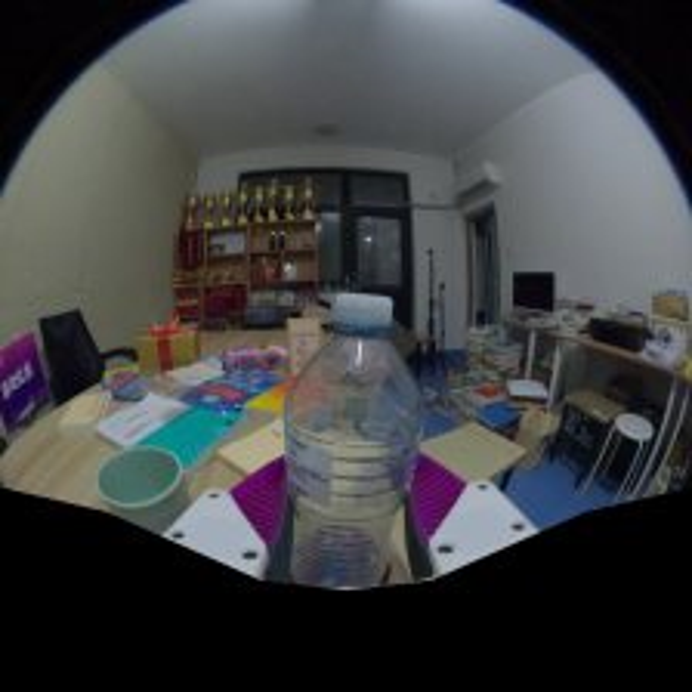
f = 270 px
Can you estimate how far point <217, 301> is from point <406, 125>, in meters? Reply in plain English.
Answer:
That's roughly 3.21 m.
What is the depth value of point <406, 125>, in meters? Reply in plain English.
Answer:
It's roughly 2.42 m from the lens.
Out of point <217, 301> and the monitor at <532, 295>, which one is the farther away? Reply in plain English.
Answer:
Point <217, 301>, it's more distant.
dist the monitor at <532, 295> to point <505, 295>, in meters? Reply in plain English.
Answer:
Just about 0.57 m.
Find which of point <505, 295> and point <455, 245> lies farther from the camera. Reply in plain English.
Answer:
I think point <455, 245>.
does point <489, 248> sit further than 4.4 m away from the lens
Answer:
no
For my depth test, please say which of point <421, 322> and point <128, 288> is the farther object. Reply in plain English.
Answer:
It's point <421, 322>.
